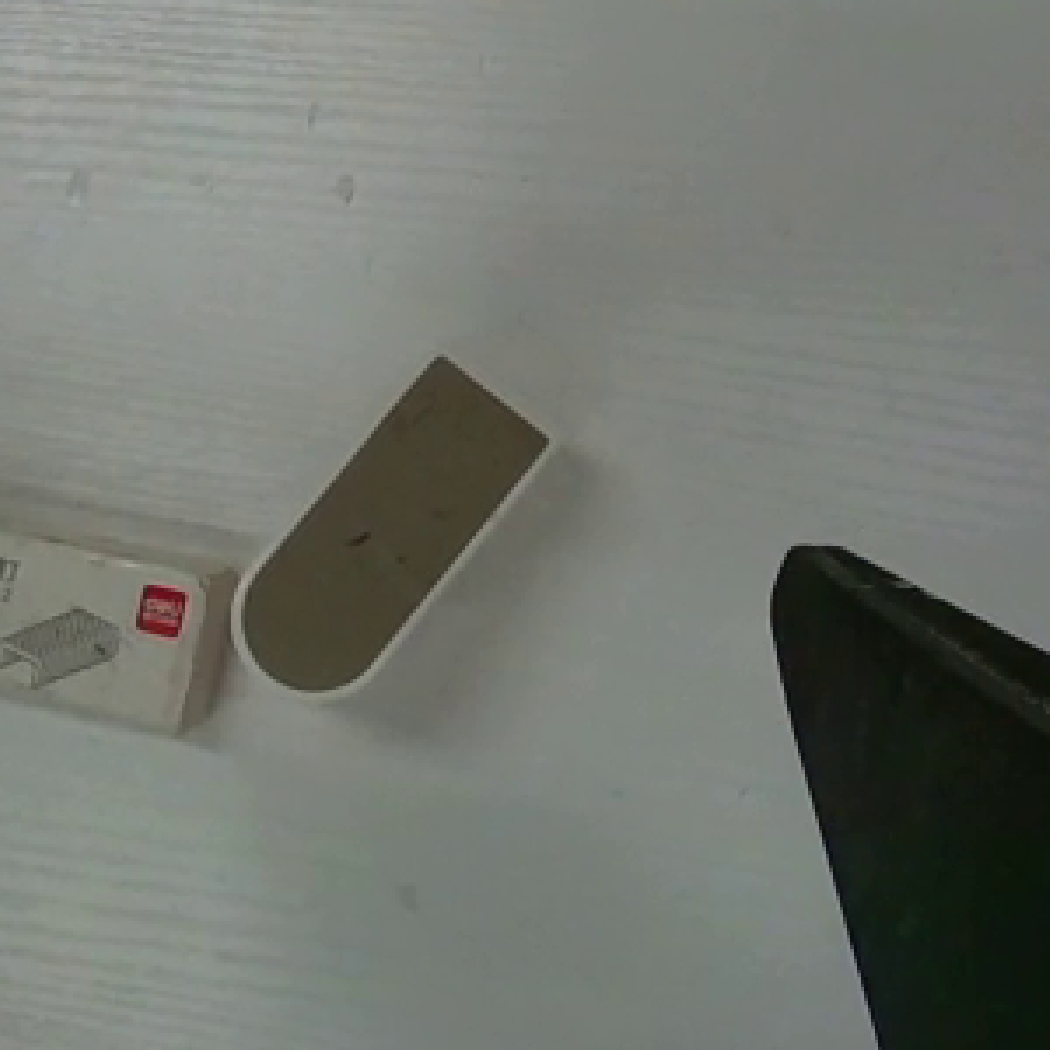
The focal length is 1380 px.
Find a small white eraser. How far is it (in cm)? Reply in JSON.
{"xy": [96, 617], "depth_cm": 24.6}
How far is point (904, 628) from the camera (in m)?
0.11
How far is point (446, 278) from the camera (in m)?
0.26
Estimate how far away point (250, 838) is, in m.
0.26
